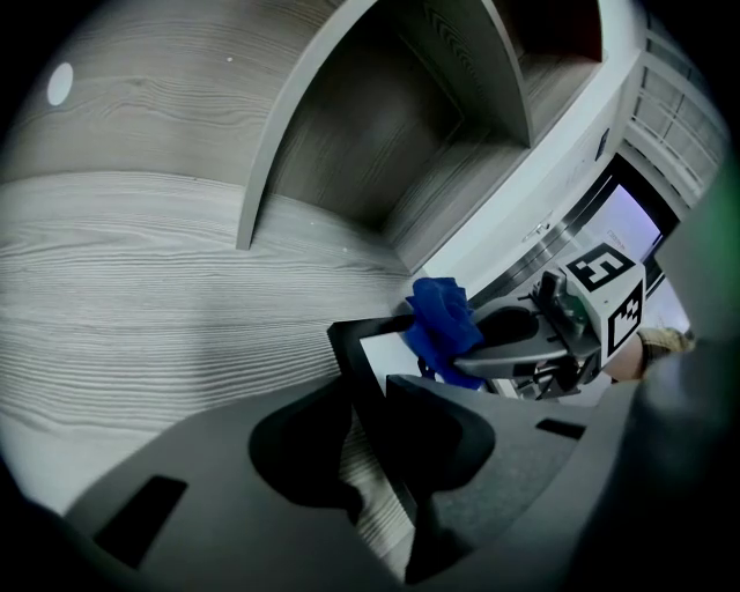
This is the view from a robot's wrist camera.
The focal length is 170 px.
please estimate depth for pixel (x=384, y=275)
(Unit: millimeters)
about 236 mm
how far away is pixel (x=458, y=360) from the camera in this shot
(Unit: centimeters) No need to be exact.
about 14 cm
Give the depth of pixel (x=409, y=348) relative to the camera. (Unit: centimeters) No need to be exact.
about 15 cm
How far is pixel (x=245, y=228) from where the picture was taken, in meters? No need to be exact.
about 0.11 m
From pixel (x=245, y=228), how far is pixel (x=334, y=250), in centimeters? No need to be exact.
about 11 cm
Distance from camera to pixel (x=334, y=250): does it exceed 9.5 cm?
yes
